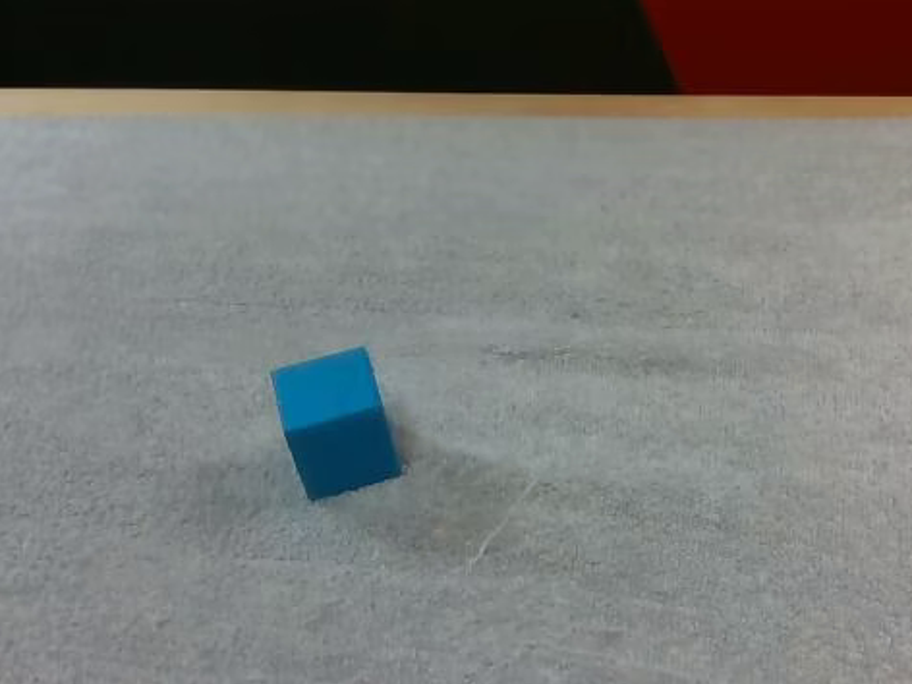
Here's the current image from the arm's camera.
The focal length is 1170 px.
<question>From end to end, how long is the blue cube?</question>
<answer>56 millimeters</answer>
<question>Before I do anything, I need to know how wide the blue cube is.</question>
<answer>39 millimeters</answer>
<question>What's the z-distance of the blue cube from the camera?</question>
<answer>461 millimeters</answer>
